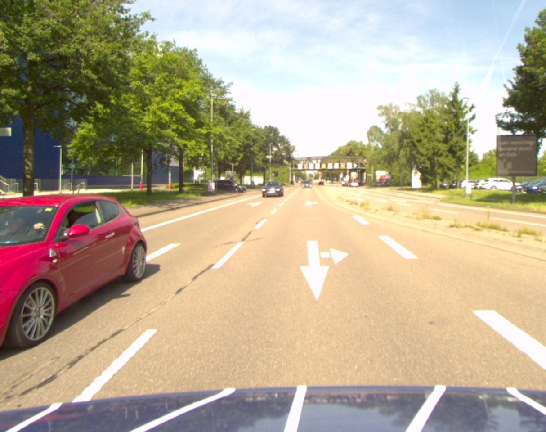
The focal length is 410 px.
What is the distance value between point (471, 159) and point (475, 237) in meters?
43.1

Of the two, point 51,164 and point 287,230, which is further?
point 51,164

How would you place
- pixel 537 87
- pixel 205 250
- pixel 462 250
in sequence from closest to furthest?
pixel 462 250, pixel 205 250, pixel 537 87

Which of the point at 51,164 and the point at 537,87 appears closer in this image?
the point at 537,87

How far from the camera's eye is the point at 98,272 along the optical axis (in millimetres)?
5482

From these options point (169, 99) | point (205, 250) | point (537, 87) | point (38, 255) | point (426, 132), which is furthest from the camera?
point (426, 132)

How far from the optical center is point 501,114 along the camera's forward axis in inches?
1034

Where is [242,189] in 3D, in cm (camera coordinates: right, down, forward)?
(-359, -344, 5206)

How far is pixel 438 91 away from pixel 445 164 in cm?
1967

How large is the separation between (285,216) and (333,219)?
106 inches

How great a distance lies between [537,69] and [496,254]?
59.8ft

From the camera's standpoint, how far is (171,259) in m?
9.24

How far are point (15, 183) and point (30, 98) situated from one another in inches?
993

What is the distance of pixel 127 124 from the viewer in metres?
32.2

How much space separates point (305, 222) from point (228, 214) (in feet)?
18.4

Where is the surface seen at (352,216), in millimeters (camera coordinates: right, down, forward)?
(3567, -10, 17741)

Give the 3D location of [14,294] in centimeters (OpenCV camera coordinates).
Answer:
(-237, 70, 406)

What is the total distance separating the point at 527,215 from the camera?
64.8 feet

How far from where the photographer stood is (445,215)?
18.2 m

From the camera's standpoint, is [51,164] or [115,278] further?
[51,164]

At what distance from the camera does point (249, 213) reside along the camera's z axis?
826 inches

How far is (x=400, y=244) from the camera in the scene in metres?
10.0

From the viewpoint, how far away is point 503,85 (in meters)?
24.8
